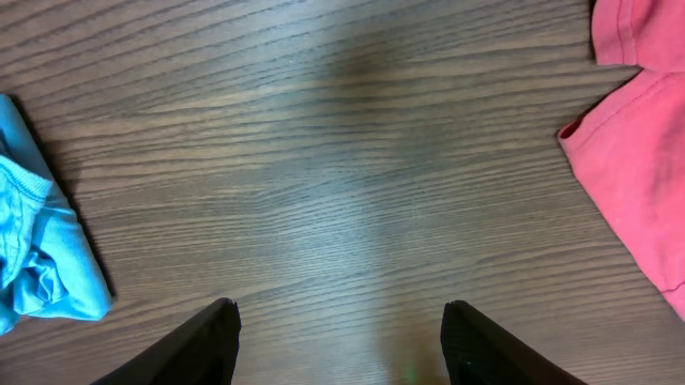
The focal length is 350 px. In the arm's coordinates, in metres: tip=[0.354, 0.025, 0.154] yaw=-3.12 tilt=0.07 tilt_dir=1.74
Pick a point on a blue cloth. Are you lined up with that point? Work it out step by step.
Blue cloth: pixel (54, 287)
Where the gripper would land: (338, 130)
Error right in the image ≈ -0.226 m
Error up in the image ≈ -0.122 m
Image right, in the arm's axes = (cos(yaw), sin(yaw)) = (cos(-3.12), sin(-3.12)) = (-1.000, -0.022)
Image up, in the arm's axes = (-sin(yaw), cos(yaw)) = (0.022, -1.000)
Move = error right × image right + error up × image up = -0.226 × (-1.000, -0.022) + (-0.122) × (0.022, -1.000) = (0.223, 0.127) m
Target = tip + move = (0.354, 0.025) + (0.223, 0.127) = (0.577, 0.152) m
Length of the move = √(0.223² + 0.127²) = 0.257 m
Lined up (within 0.02 m)? 0.257 ≥ 0.02, so no
